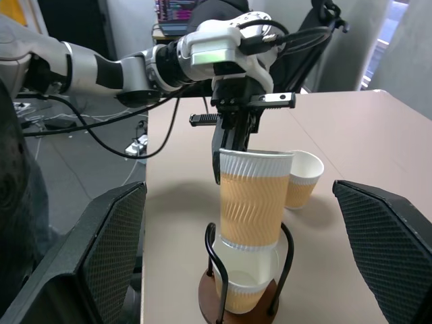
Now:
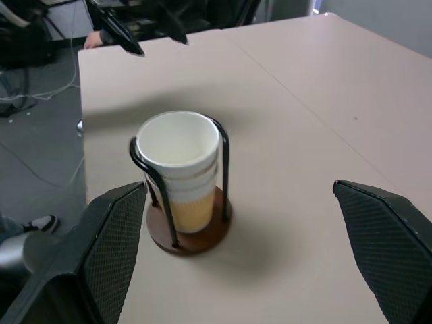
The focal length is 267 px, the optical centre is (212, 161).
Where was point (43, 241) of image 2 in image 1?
hidden
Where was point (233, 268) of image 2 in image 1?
out of view
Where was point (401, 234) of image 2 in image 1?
on the gripper
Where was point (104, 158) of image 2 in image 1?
[163, 210]
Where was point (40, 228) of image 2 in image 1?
hidden
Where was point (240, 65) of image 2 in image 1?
[292, 134]
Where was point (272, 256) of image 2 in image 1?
out of view
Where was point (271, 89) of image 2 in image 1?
hidden
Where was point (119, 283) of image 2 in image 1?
on the gripper
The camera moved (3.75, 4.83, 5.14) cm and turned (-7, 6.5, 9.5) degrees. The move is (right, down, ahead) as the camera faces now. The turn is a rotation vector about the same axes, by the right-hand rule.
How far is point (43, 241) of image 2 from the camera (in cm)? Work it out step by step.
Same point in image 1: hidden, so can't triangulate
Depth ≈ 46.4 cm
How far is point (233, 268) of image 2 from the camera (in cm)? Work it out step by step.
Same point in image 1: out of view, so can't triangulate
Depth ≈ 27.9 cm
